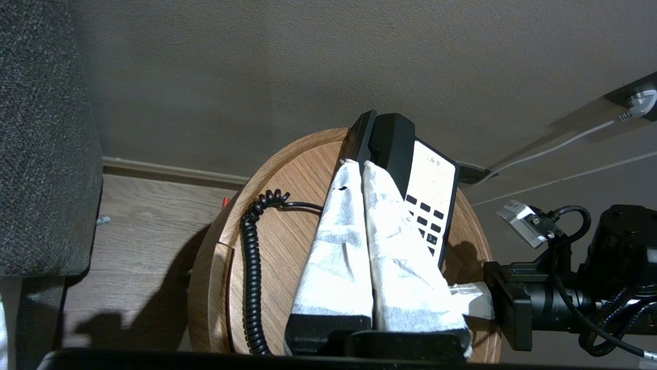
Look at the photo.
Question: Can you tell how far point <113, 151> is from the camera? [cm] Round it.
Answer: 69 cm

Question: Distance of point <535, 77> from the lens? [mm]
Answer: 500 mm

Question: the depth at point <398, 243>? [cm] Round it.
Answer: 9 cm

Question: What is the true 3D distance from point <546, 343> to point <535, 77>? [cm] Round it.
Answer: 72 cm

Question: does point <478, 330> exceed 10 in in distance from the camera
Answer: yes

